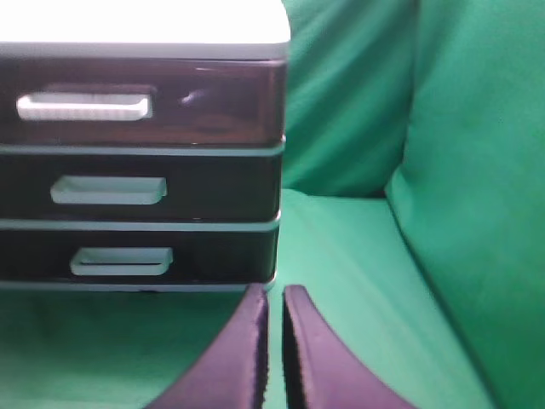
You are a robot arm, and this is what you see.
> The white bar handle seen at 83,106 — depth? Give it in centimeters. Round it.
About 35 centimeters.
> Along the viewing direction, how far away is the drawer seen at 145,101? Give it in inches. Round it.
About 14 inches.
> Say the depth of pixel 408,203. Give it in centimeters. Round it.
About 66 centimeters.
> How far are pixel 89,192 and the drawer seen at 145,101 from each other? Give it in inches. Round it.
About 4 inches.
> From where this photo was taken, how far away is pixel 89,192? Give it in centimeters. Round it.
About 40 centimeters.
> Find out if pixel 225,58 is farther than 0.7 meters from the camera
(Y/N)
N.
